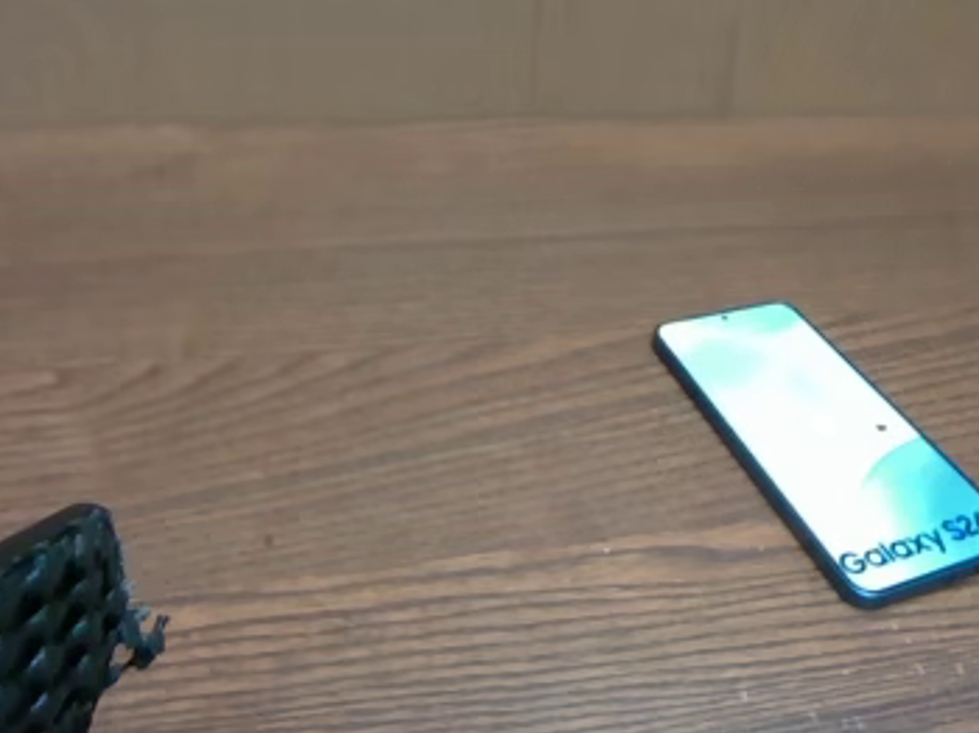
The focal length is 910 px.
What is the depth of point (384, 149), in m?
0.58
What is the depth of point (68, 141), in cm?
54.8
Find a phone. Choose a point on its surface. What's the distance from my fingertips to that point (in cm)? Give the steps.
Where the fingertips would meet: at (561, 556), depth ≈ 9.5 cm
Phone: at (899, 527), depth ≈ 32.2 cm
Ahead = object depth − fingertip depth = 32.2 − 9.5 = 22.7 cm
Right of the fingertips ≈ 11.8 cm
Down from the fingertips ≈ 7.0 cm
Distance = √(ahead² + right² + down²) = √(22.7² + 11.8² + 7.0²) = 26.5 cm
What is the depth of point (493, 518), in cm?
32.0
